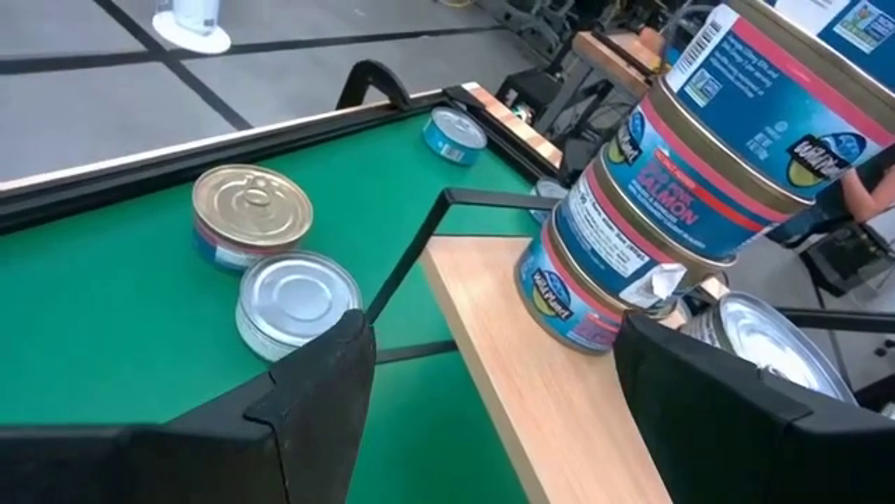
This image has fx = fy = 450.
Which side edge of the image, left or right, would the blue-labelled tin at pixel x=704, y=196 reach if pushed sideways along the longest route out? Left
Turn this picture through a full turn: is the blue-labelled tin at pixel x=704, y=196 then on the left or right of it? Right
